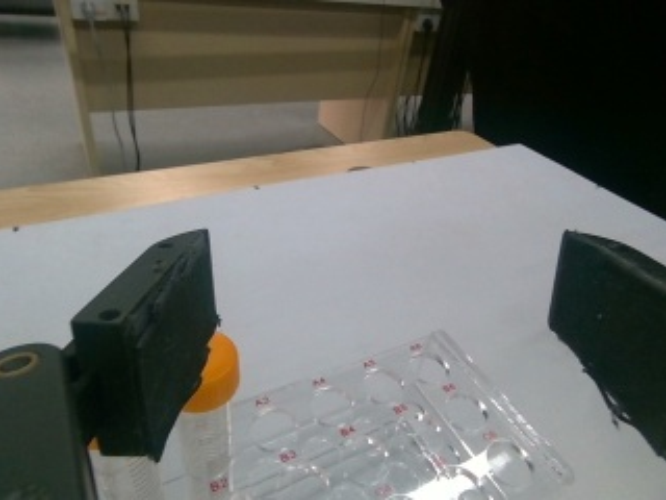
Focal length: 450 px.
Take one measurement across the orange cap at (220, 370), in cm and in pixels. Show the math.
Real size ≈ 1.9 cm
Opposite edges: (204, 412), (232, 342)
Size in the image = √((232 − 204)² + (412 − 342)²) = 75 px
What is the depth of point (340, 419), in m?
0.171
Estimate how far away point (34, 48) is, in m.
3.022
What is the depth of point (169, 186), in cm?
46.3
